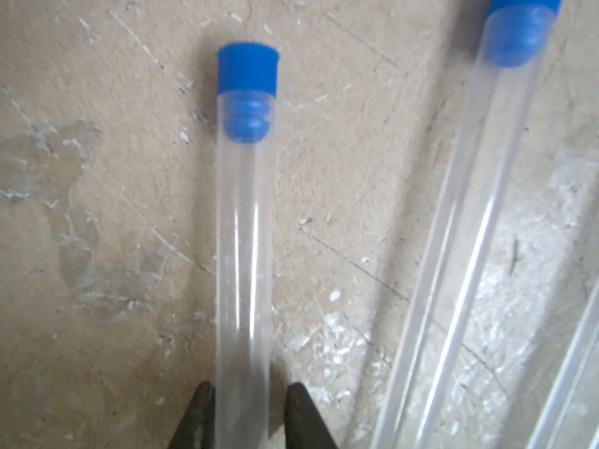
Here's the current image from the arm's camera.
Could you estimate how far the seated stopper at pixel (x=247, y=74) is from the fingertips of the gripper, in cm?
8.4
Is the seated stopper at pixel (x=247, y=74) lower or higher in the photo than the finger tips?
higher
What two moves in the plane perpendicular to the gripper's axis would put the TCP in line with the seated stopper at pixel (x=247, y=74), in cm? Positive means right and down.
(-0.1, -8.1)
